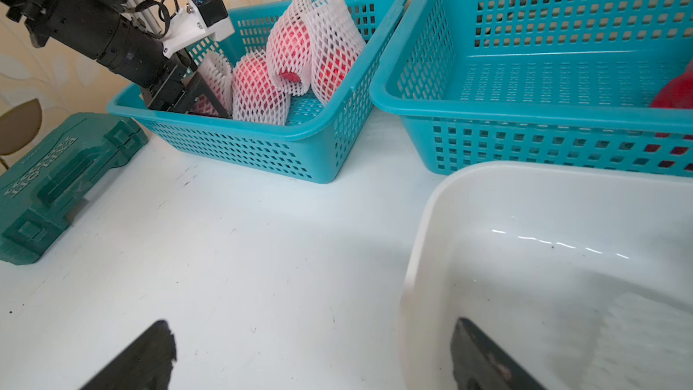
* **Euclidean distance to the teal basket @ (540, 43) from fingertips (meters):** 0.417
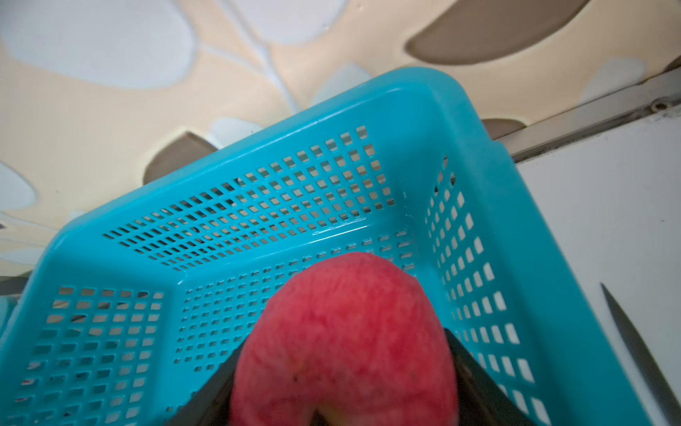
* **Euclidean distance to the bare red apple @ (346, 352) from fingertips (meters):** 0.034
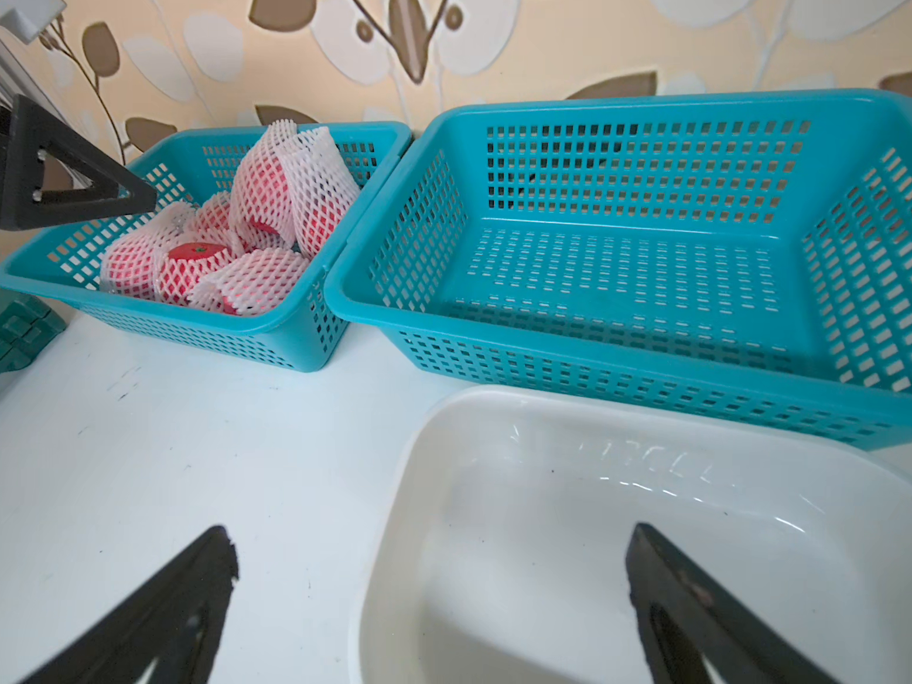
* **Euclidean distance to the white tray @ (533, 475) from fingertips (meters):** 0.184
